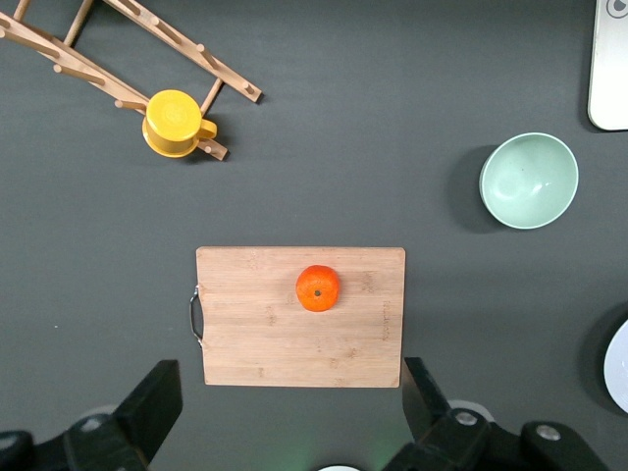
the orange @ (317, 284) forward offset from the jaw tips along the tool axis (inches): 15
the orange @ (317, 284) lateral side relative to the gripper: right
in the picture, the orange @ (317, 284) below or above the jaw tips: above
